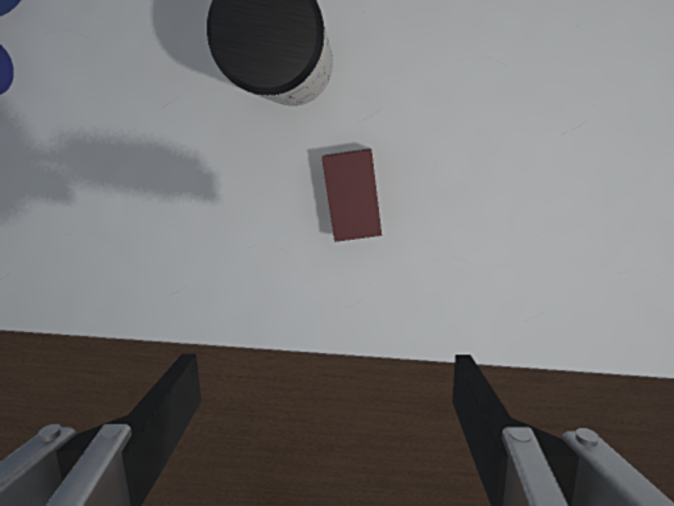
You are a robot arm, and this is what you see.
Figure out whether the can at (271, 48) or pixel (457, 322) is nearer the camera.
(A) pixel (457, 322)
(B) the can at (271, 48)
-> B
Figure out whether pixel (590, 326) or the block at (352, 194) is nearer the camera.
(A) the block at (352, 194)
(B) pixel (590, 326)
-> A
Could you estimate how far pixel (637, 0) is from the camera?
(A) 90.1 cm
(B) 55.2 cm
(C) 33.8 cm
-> C
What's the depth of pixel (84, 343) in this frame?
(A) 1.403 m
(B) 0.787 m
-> A
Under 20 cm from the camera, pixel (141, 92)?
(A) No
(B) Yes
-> A
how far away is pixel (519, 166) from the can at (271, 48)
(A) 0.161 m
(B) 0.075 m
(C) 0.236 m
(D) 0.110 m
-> C
